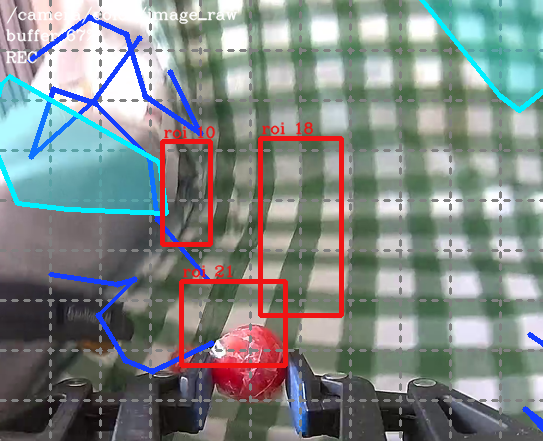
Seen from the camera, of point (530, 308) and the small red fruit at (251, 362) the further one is point (530, 308).
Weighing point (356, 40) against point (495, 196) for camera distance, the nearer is point (495, 196).
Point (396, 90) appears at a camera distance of 46.0 centimeters.
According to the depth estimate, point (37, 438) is 5.6 centimeters from the camera.
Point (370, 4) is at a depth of 44.3 centimeters.
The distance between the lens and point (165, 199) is 44.8 centimeters.
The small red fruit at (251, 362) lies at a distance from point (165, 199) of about 35.2 centimeters.
